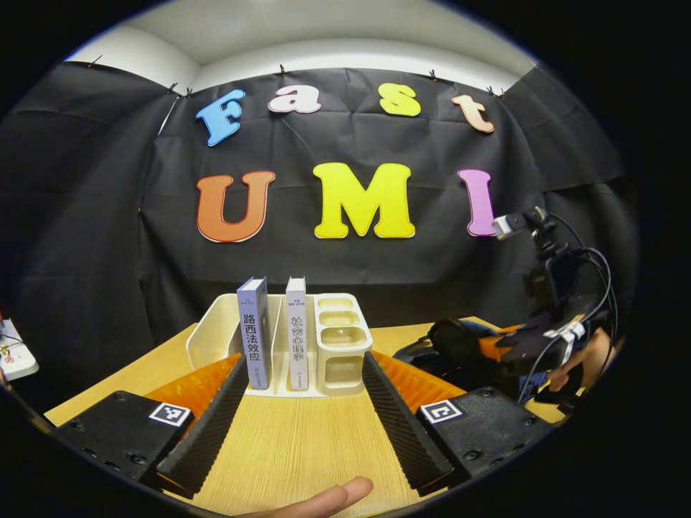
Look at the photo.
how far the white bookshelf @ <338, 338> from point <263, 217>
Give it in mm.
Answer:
approximately 520 mm
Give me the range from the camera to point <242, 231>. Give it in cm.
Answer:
approximately 70.3 cm
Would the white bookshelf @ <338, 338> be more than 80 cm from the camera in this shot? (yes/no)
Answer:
no
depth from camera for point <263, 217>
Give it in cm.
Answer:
approximately 71.5 cm
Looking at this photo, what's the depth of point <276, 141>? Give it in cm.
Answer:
approximately 72.5 cm
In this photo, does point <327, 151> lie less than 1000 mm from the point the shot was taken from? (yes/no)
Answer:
yes
